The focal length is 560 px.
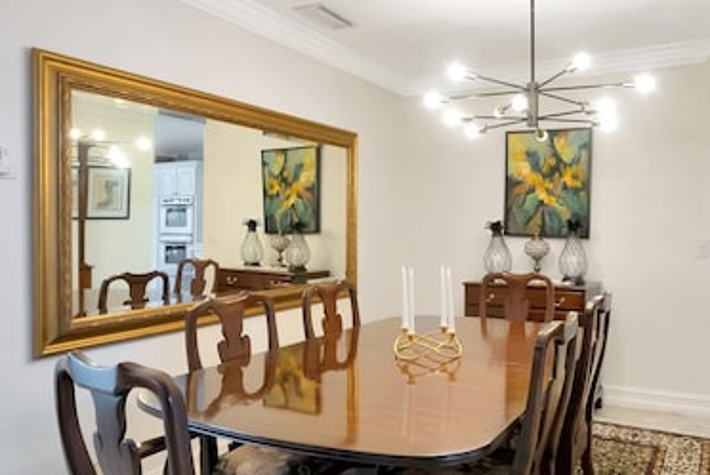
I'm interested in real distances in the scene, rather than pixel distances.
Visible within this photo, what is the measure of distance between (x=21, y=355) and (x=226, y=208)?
1.27 metres

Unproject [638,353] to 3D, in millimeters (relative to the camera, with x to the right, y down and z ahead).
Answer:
(2009, 830, 3747)

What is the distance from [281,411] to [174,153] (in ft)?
5.82

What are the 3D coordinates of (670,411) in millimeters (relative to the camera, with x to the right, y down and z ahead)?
(2161, 1196, 3592)

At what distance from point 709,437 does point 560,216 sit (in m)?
1.74

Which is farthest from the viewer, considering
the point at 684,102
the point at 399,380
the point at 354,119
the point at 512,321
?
the point at 354,119

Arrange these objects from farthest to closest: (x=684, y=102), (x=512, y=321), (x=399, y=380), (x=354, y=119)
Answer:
(x=354, y=119), (x=684, y=102), (x=512, y=321), (x=399, y=380)

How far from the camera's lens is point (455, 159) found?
4540 millimetres

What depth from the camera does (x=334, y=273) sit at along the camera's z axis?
4.14 meters

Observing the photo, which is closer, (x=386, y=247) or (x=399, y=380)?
(x=399, y=380)

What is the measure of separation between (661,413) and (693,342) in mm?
534

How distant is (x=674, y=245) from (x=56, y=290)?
3.55 metres

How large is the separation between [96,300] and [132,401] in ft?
1.60

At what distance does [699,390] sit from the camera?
3.52 meters

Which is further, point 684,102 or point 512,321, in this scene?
point 684,102

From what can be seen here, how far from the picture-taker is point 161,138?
2.99 m

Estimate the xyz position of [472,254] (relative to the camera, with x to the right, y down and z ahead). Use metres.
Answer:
(0.96, 0.14, 4.48)

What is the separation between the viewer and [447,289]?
236 centimetres

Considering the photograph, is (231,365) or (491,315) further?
(491,315)

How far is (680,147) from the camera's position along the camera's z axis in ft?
11.7

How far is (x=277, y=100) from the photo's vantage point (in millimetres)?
3596

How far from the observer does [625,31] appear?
3.29 m

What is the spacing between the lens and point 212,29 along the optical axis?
316 cm
